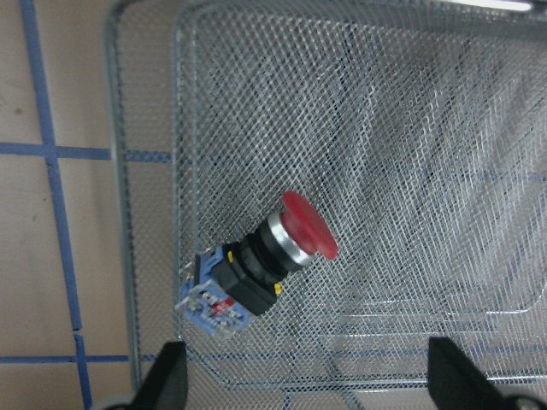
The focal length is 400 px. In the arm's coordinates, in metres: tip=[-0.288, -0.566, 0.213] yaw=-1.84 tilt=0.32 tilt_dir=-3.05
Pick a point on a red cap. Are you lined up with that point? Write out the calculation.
Red cap: at (304, 225)
Going straight down, the gripper lands at: (284, 271)
Error right in the picture ~ 0.010 m
Error up in the picture ~ 0.027 m
Picture right, in the arm's axes = (cos(yaw), sin(yaw)) = (cos(-1.84), sin(-1.84)) = (-0.266, -0.964)
Picture up, in the arm's axes = (-sin(yaw), cos(yaw)) = (0.964, -0.266)
Move = error right * picture right + error up * picture up = 0.010 * (-0.266, -0.964) + 0.027 * (0.964, -0.266) = (0.023, -0.017) m
Target = tip + move = (-0.288, -0.566) + (0.023, -0.017) = (-0.265, -0.583) m
Distance to move = sqrt(0.023**2 + (-0.017)**2) = 0.029 m
Lined up (within 0.02 m)? 0.029 >= 0.02, so no
